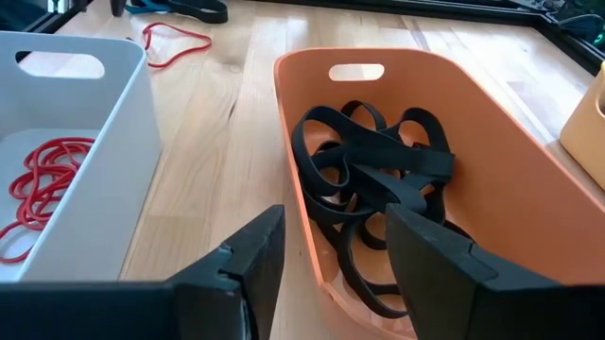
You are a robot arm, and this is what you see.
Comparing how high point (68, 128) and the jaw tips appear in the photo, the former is higher.
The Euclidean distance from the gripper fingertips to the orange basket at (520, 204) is 0.15 m.
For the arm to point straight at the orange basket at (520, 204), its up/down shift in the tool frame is 0.03 m down.
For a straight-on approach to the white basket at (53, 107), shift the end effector 0.21 m to the left and 0.02 m up.
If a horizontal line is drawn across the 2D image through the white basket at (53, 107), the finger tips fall below it.
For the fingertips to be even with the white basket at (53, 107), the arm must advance 0.15 m.
